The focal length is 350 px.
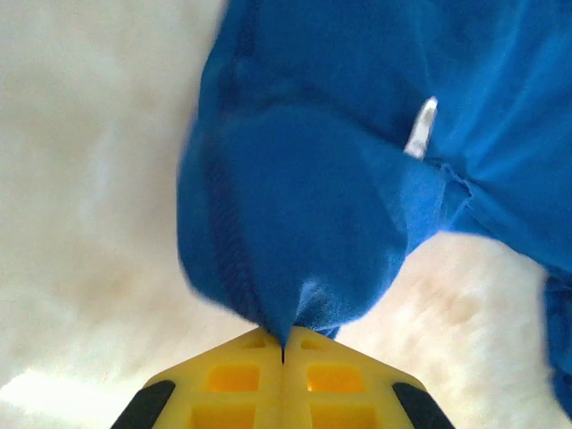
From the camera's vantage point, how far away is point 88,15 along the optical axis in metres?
0.141

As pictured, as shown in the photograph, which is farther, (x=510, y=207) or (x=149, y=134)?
(x=510, y=207)

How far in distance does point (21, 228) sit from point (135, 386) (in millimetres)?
84

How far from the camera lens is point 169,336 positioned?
164mm

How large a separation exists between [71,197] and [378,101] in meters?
0.164

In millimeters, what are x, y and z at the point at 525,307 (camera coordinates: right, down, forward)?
(229, 83, 324)

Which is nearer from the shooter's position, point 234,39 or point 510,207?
point 234,39

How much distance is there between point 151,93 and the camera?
0.155 m

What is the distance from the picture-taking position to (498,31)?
0.209 metres

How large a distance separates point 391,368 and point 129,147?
0.134m

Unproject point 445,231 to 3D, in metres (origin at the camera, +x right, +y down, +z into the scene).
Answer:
(0.121, 0.011, 0.255)

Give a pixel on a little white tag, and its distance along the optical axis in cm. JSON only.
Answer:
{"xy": [419, 130], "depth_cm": 20.7}

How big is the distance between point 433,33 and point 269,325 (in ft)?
0.652

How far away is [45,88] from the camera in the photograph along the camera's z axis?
0.136 metres

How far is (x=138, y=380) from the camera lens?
6.24 inches

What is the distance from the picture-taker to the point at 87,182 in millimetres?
145

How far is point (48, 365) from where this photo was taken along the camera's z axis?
5.55 inches

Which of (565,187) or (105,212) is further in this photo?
(565,187)
